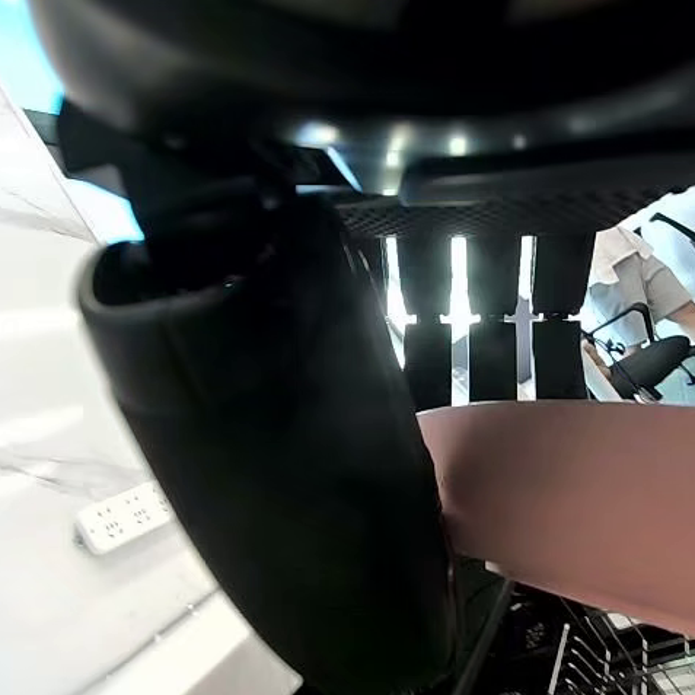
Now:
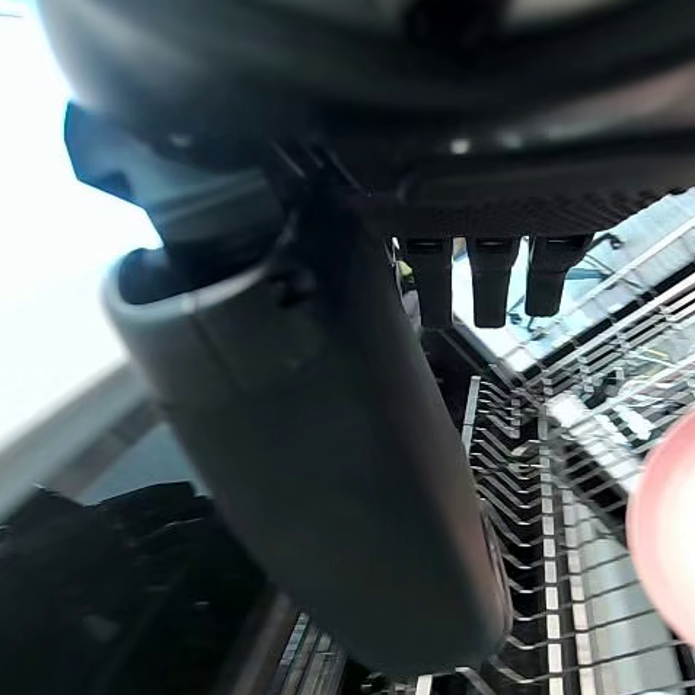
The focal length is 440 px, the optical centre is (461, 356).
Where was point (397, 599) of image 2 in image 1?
on the gripper
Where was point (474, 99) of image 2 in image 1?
on the gripper
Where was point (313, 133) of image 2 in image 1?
on the gripper
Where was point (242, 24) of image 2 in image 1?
on the gripper
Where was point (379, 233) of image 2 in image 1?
on the gripper
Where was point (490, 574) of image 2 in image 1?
on the gripper
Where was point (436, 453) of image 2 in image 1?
on the gripper
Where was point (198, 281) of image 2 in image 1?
on the gripper
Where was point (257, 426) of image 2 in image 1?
on the gripper
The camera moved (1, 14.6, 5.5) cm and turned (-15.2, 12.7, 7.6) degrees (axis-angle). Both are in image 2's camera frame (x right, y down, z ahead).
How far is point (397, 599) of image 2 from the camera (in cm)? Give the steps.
In image 1: it moves with the camera, so can't triangulate
Estimated depth ≈ 6.8 cm
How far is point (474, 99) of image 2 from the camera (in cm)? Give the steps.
In image 1: it moves with the camera, so can't triangulate
Estimated depth ≈ 4.4 cm
